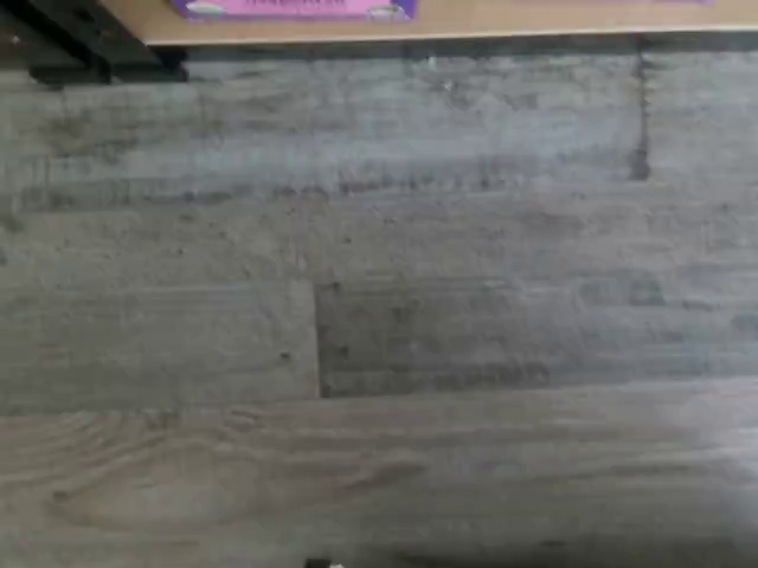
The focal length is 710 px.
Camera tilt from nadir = 1 degree
